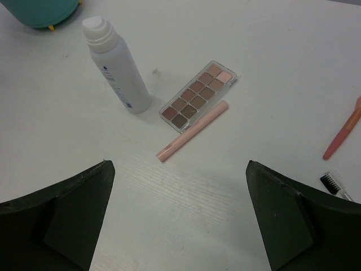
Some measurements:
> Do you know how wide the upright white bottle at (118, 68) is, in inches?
That'd be about 1.6 in.
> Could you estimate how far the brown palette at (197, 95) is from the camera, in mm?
Estimated at 346 mm.
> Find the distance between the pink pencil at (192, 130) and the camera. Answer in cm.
Close to 31.8 cm.
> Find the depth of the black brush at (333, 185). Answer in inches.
I'd say 10.6 in.
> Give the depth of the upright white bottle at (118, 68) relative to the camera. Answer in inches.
Looks like 10.3 in.
